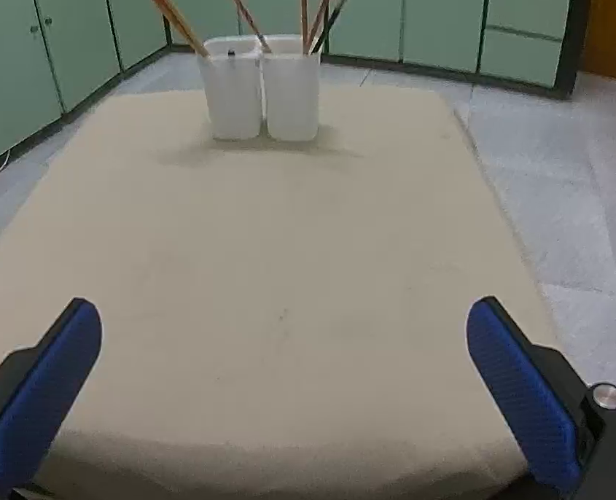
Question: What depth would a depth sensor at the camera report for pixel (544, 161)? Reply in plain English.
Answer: Pixel (544, 161) has a depth from the camera of 143.1 centimeters.

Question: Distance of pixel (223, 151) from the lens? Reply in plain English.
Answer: The photo places pixel (223, 151) at a depth of 56.2 centimeters.

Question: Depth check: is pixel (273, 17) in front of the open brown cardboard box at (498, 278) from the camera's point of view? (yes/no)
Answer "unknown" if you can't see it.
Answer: unknown

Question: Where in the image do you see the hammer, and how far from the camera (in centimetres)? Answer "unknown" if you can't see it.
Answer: unknown

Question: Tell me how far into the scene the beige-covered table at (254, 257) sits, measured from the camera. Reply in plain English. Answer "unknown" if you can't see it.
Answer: From the viewpoint of this photo, the beige-covered table at (254, 257) is 42.6 centimeters away.

